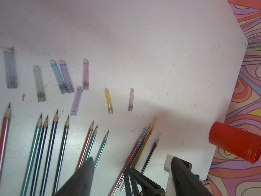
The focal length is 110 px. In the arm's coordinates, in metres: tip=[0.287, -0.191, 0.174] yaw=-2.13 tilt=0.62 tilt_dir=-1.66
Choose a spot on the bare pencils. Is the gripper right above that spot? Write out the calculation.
Bare pencils: at (39, 149)
Going straight down, the gripper lands at: (89, 112)
Offset right in the picture ~ -0.085 m
Offset up in the picture ~ -0.046 m
Picture right, in the arm's axes = (cos(yaw), sin(yaw)) = (cos(-2.13), sin(-2.13)) = (-0.531, -0.848)
Picture up, in the arm's axes = (-sin(yaw), cos(yaw)) = (0.848, -0.531)
Move = offset right * picture right + offset up * picture up = -0.085 * (-0.531, -0.848) + (-0.046) * (0.848, -0.531) = (0.006, 0.097) m
Target = tip + move = (0.287, -0.191) + (0.006, 0.097) = (0.293, -0.094) m
Distance to move = sqrt(0.006**2 + 0.097**2) = 0.097 m
Lined up (within 0.02 m)? 0.097 >= 0.02, so no
